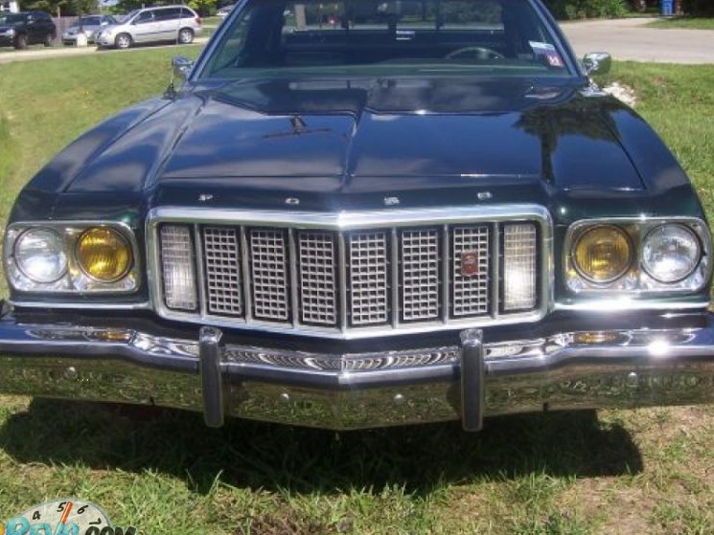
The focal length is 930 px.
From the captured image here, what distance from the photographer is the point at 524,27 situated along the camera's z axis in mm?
4300

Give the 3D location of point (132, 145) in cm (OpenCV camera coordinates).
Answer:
(-74, -40, 308)

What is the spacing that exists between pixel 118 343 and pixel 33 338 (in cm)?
27

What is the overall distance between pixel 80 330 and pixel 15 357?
0.66 feet

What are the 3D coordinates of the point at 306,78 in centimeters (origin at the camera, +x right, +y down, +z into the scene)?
(-21, -80, 390)

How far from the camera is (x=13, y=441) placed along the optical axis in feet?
11.2

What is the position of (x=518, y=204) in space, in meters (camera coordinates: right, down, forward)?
(0.45, -0.18, 2.60)

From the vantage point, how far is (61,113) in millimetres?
15735

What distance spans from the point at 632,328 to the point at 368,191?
861 millimetres

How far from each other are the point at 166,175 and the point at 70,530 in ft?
3.71

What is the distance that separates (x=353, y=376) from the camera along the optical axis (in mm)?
2529

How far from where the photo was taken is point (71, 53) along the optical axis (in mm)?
27784

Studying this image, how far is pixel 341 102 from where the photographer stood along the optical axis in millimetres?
3320

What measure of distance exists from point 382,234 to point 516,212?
37cm

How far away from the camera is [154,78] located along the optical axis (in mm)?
16771

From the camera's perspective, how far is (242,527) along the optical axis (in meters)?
2.88

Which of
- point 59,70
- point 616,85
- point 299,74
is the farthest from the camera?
point 59,70

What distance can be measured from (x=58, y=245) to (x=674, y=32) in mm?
23680

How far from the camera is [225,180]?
2688 millimetres

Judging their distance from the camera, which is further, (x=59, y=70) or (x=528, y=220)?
(x=59, y=70)

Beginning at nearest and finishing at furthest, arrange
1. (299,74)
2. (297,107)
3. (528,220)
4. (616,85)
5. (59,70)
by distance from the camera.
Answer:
(528,220) → (297,107) → (299,74) → (616,85) → (59,70)

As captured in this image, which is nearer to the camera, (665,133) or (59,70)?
(665,133)

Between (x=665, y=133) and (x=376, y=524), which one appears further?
(x=665, y=133)
